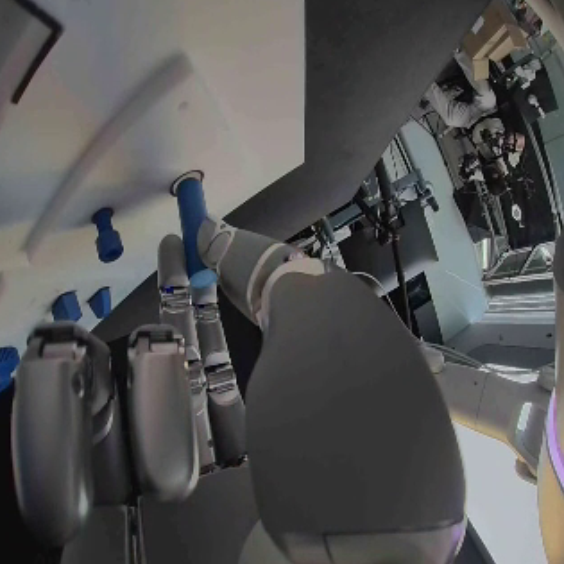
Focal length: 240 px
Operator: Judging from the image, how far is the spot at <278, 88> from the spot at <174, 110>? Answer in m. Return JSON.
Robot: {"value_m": 0.059}
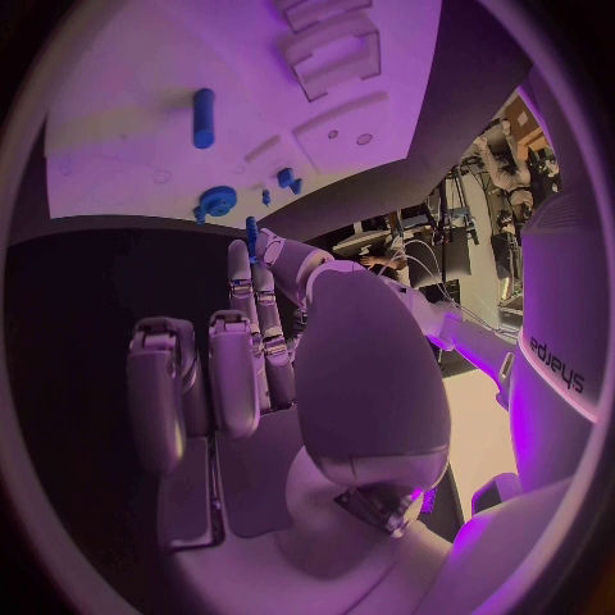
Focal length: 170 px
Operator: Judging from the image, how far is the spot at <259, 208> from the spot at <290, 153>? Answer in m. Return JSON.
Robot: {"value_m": 0.151}
